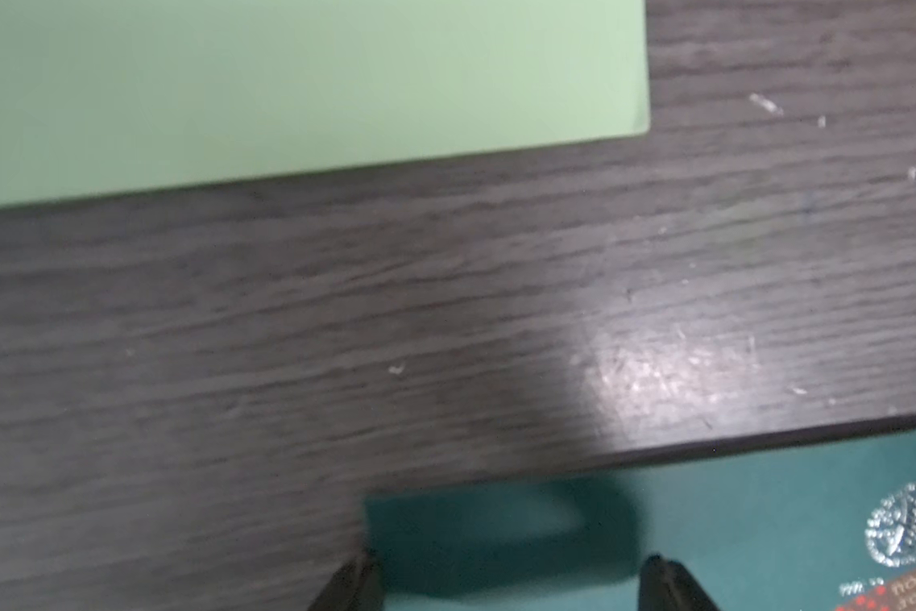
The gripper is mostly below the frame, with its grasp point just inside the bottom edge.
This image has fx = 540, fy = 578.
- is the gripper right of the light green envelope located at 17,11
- yes
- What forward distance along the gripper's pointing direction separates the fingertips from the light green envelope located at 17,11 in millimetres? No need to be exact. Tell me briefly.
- 8 mm from the fingertips.
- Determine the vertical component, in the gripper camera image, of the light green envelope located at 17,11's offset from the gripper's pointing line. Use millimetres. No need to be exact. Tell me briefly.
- Looks like 87 mm up.
